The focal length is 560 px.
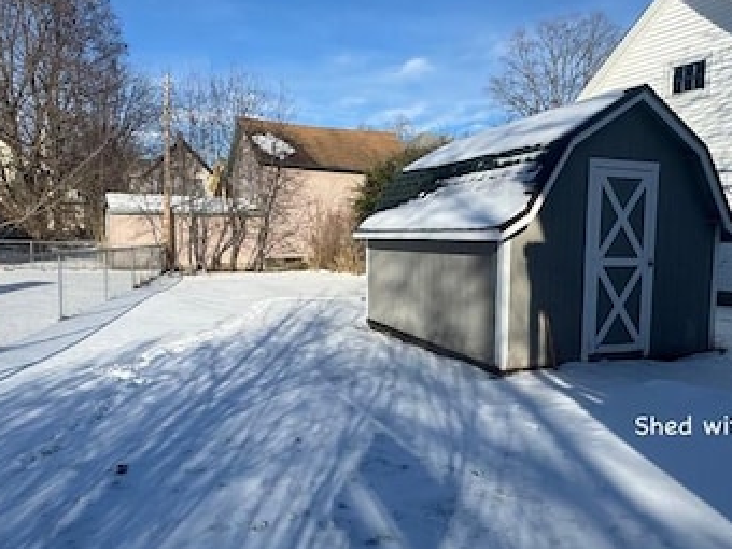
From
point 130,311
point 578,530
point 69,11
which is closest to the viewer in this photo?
point 578,530

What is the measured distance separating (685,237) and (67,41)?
29754 millimetres

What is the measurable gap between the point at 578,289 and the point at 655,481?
338cm

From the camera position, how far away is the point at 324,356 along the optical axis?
7421 mm

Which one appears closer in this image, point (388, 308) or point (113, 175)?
point (388, 308)

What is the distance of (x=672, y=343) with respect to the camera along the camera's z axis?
7.53 meters

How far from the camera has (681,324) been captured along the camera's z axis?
7.58 metres

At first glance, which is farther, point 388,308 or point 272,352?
point 388,308

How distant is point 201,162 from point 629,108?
21792 mm

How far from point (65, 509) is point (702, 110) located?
15.7 meters

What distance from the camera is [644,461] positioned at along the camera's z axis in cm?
409

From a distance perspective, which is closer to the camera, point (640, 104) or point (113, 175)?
point (640, 104)

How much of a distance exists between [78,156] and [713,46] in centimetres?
2839

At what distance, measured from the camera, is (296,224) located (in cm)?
2656

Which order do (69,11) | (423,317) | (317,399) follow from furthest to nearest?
(69,11), (423,317), (317,399)

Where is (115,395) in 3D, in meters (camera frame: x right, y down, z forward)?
(-2.49, 1.20, 5.46)

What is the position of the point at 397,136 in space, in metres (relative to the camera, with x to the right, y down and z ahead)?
(1.91, -8.76, 35.91)

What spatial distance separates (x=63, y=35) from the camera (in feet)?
89.8

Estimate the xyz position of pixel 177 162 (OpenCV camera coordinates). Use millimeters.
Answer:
(-8526, -5020, 25051)

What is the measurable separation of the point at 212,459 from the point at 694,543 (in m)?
3.04

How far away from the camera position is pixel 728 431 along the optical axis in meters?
4.73

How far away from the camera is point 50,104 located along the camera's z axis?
2783cm

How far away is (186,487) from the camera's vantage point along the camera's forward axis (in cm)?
357
